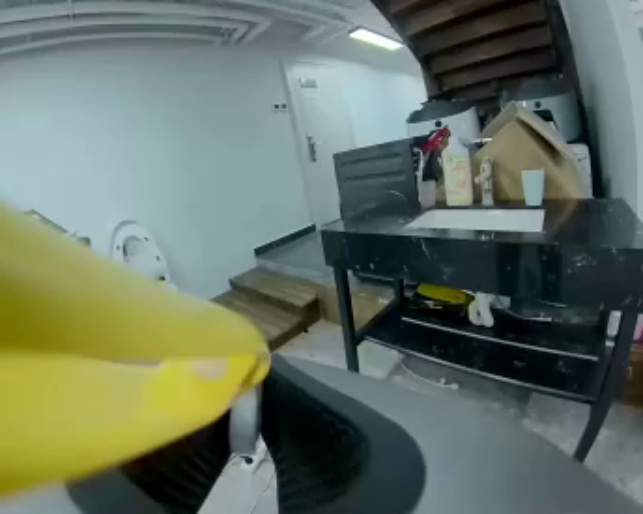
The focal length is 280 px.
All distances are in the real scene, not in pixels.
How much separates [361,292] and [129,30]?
2690mm

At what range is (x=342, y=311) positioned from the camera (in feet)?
3.878

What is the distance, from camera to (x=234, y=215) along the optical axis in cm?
257.5

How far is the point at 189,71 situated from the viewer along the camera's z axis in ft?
6.718

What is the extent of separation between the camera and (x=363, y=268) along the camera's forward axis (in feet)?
3.400

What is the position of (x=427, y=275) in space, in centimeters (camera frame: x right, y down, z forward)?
(32.4, 5.9, 87.5)

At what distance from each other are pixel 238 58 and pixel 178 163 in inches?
52.67

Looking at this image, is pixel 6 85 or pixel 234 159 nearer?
pixel 6 85

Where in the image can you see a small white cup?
(529, 185)

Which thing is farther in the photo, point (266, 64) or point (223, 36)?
point (266, 64)

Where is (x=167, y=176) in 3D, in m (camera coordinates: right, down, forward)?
(-1.274, -0.666, 2.052)

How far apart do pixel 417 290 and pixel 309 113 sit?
8.649ft

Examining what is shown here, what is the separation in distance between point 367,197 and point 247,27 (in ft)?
6.885

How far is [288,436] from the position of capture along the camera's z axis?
91 mm

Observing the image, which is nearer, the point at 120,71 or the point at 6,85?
the point at 6,85

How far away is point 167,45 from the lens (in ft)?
6.055

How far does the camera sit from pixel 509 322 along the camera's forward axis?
3.715 feet

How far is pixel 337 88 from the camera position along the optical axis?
345.9 centimetres
